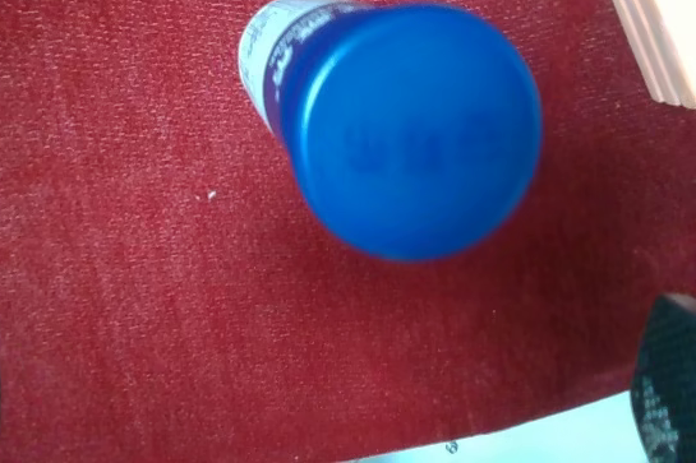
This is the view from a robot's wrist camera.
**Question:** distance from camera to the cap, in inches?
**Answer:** 5.8 inches

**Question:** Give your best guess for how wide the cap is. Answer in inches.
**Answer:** 1.9 inches

